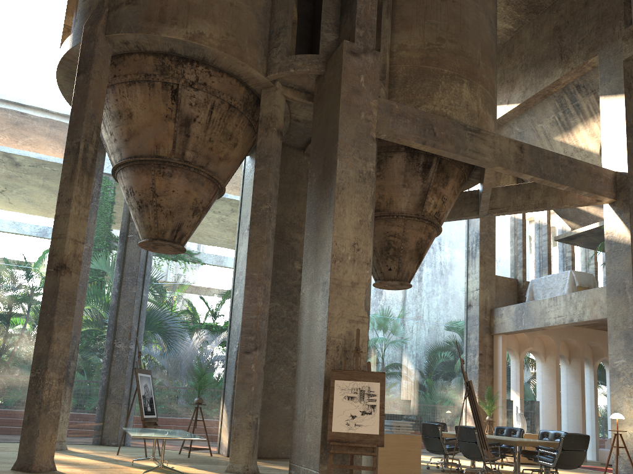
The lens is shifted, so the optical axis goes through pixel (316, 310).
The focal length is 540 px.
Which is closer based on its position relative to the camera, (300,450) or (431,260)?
(300,450)

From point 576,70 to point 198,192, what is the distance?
9768 millimetres

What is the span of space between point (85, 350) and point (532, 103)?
38.6 m

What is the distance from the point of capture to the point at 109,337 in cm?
3670

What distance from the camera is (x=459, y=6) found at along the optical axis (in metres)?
10.5

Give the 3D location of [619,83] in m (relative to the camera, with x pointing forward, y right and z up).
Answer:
(11.69, 6.53, 4.90)

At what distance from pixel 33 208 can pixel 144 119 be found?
143ft

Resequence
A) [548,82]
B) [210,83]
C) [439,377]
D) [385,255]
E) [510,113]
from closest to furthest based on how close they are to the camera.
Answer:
[210,83], [385,255], [548,82], [510,113], [439,377]

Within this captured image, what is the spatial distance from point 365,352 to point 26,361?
3822 centimetres

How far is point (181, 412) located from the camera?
39.3 metres

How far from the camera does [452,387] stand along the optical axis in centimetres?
5756

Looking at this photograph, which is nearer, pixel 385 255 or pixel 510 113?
pixel 385 255

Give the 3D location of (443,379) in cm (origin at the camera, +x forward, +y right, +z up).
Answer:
(5734, 1341, -735)

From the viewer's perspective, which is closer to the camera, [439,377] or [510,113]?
[510,113]

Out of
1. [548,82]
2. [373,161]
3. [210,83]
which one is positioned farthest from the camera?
[548,82]

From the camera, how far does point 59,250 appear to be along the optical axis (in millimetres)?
7485

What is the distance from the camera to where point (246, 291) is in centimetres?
864

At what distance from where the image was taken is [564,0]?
13.5m

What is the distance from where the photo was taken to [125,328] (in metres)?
11.6

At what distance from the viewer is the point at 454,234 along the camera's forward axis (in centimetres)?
6089

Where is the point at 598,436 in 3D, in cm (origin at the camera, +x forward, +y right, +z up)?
(1618, 839, -375)

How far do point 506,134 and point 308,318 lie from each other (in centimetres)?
1085

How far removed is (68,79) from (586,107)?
11.8 metres
